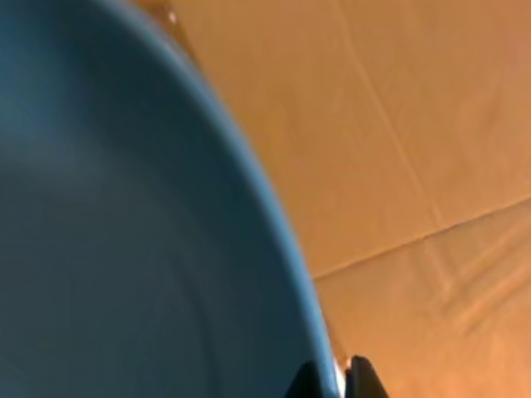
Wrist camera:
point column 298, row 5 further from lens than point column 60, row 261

yes

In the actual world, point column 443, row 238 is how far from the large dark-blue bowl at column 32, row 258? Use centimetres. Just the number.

39.9

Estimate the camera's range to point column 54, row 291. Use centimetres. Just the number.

13.9

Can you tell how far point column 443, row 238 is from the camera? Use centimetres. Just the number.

46.0

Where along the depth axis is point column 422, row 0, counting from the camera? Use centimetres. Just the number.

41.5

